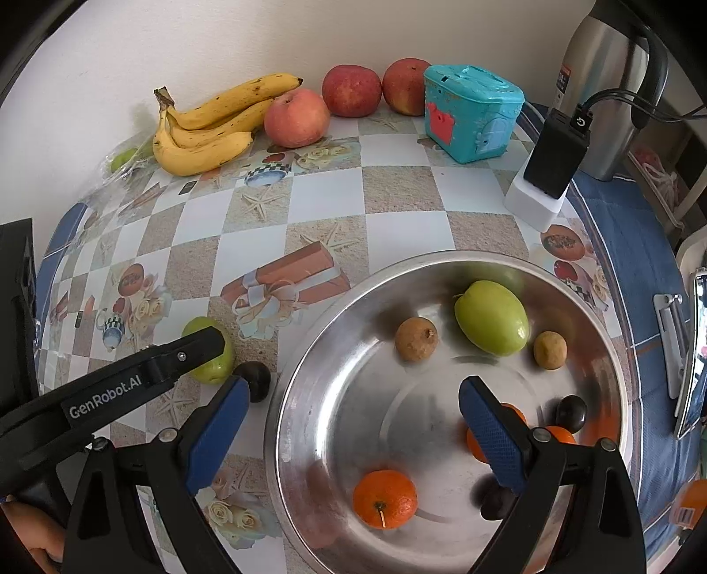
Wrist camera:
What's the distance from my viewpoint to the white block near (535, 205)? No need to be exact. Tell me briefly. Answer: Approximately 0.17m.
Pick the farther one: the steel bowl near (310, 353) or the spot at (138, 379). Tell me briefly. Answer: I think the steel bowl near (310, 353).
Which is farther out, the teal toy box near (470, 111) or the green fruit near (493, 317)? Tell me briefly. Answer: The teal toy box, by depth.
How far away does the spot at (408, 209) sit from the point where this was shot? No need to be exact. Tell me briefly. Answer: Depth: 0.21m.
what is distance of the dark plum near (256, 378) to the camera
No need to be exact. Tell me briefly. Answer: That's 0.16m.
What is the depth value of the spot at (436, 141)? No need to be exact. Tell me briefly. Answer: The depth is 0.24m.
